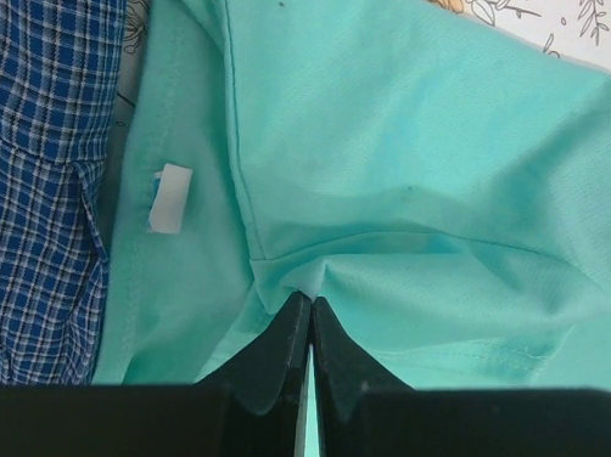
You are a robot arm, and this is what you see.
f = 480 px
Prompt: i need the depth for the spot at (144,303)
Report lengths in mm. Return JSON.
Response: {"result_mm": 195}

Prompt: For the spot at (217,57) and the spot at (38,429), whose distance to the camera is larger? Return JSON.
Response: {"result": "spot at (217,57)"}

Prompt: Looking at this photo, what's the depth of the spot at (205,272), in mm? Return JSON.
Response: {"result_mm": 198}

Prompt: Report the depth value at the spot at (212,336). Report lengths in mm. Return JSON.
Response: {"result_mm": 206}

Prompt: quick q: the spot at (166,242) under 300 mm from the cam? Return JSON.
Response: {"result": true}

